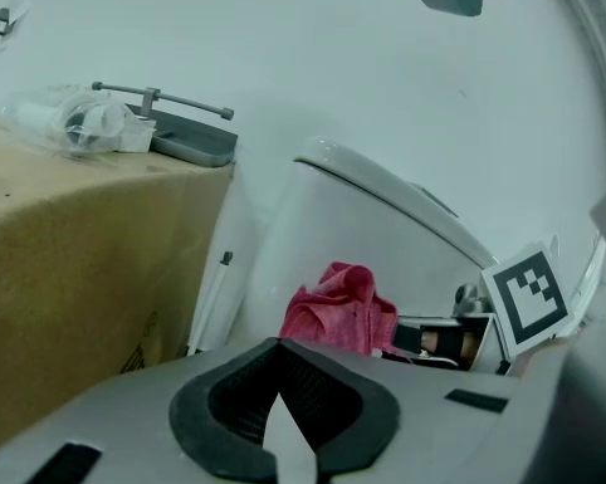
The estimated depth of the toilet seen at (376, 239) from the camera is 0.184 metres.
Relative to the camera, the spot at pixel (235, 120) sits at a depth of 0.305 metres.
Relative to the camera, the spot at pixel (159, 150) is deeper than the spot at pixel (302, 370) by 0.143 metres.
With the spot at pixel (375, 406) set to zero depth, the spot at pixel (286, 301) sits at 0.152 metres.
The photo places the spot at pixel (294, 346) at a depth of 0.095 metres.
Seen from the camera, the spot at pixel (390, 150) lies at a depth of 0.358 metres.
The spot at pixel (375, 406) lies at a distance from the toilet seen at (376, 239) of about 0.153 metres.
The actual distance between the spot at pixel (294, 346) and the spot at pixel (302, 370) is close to 0.015 metres.
